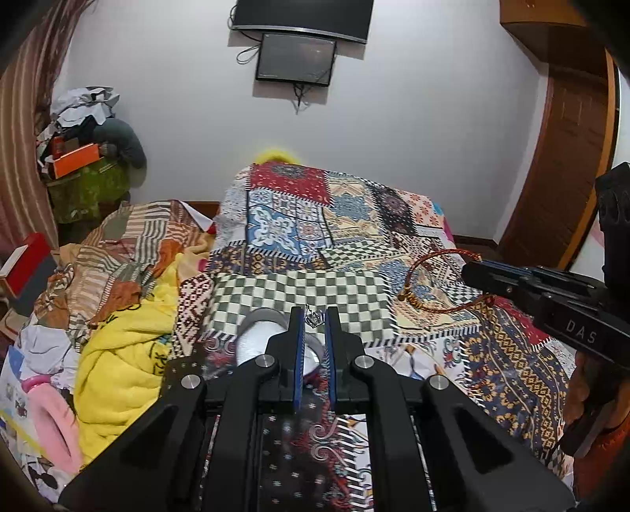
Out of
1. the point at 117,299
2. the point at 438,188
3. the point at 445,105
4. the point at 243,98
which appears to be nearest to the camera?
the point at 117,299

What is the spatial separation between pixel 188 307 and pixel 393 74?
4.940 feet

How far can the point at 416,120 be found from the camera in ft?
4.149

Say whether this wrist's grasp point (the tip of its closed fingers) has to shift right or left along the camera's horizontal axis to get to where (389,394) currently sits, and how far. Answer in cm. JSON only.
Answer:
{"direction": "right", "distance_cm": 2.2}

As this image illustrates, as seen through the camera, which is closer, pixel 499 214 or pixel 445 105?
pixel 445 105

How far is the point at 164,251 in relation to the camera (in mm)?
679

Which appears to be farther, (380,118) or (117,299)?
(380,118)

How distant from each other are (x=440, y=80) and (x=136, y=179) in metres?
2.062

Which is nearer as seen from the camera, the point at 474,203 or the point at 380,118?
the point at 380,118

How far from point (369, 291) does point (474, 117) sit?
172.3 cm

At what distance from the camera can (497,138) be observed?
4.411 feet

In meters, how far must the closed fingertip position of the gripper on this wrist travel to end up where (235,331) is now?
0.181

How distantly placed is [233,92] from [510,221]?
94.49 inches

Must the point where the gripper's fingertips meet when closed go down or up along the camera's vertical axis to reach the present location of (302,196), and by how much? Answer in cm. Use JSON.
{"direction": "up", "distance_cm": 19.0}

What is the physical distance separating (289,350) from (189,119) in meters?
1.470

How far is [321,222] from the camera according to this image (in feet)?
2.068

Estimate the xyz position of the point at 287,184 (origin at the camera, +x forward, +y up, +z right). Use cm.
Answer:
(64.7, 19.2, -7.8)

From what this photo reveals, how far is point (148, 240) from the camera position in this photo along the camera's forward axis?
2.243 ft

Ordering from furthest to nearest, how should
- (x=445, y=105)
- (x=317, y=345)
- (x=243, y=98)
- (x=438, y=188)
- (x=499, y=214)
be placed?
1. (x=499, y=214)
2. (x=438, y=188)
3. (x=445, y=105)
4. (x=243, y=98)
5. (x=317, y=345)

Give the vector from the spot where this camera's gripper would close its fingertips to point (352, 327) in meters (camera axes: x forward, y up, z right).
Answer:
(0.174, -0.062, 0.049)

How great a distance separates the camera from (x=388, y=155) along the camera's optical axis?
1.403 metres

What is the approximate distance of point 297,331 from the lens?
97 millimetres

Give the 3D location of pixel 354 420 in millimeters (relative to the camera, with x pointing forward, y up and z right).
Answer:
(206, -174, 40)

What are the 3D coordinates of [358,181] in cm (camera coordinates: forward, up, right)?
(77.7, 24.0, 14.2)

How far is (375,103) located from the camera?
1189 millimetres

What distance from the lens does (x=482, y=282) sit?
13.2 cm

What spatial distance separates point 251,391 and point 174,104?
1524mm
